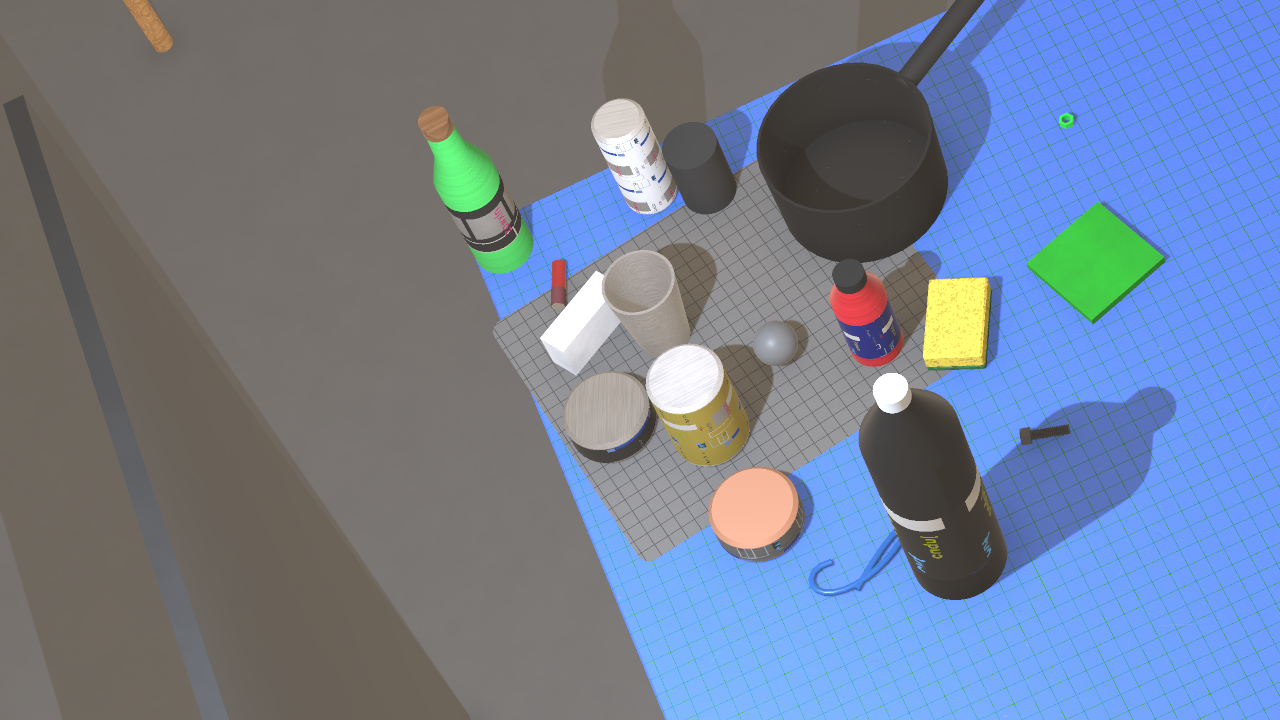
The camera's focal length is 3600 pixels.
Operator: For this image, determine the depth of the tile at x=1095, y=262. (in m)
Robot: ~3.37m.
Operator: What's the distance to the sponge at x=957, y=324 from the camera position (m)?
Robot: ~3.35m.
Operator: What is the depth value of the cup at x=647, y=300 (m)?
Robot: ~3.45m.
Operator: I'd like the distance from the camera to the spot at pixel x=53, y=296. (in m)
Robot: ~4.82m.
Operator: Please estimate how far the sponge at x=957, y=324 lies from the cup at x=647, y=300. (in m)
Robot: ~0.31m.
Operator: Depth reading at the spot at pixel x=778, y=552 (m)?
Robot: ~3.30m.
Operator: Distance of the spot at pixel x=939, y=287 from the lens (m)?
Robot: ~3.38m.
